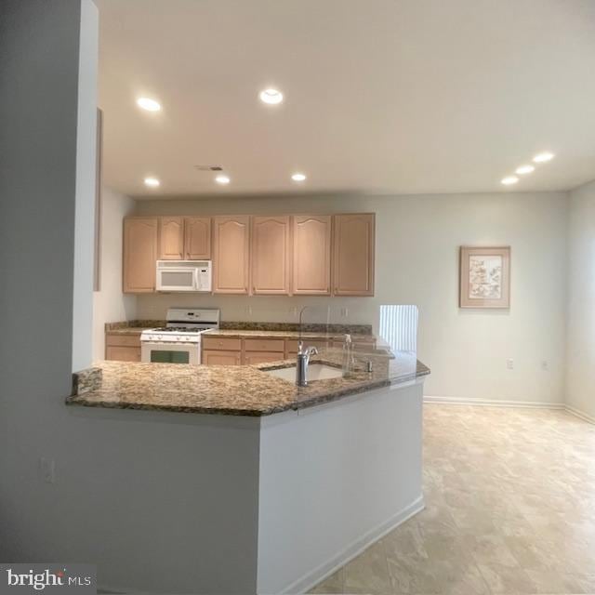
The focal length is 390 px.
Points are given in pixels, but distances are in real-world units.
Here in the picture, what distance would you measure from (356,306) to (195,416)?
12.2ft

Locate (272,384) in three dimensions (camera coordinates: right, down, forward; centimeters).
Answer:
(-12, 43, 191)

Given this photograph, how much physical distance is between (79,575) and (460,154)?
392 cm

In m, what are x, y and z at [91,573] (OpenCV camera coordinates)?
(-0.86, 1.16, 1.63)

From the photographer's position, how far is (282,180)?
4402 mm

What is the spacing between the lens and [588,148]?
132 inches

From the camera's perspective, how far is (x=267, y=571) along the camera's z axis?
158 centimetres

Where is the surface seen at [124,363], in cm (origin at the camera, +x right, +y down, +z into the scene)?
(-107, 41, 240)

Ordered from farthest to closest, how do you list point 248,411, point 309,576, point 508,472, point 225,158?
point 225,158 > point 508,472 > point 309,576 > point 248,411

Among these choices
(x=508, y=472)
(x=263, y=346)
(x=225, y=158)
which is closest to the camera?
(x=508, y=472)

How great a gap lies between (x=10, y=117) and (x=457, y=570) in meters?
3.00

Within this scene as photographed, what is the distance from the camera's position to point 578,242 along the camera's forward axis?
4.53 metres

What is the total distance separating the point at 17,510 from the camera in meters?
1.72

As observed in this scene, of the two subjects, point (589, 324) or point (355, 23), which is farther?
point (589, 324)

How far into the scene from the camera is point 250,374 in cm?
216

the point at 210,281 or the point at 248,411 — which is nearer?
the point at 248,411

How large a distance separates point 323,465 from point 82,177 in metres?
1.69

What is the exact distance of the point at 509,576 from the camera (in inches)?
74.3

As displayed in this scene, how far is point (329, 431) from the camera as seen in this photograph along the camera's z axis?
71.9 inches

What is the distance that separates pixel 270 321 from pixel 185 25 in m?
3.73

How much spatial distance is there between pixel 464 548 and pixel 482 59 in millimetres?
2625

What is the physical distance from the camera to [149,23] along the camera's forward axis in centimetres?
182
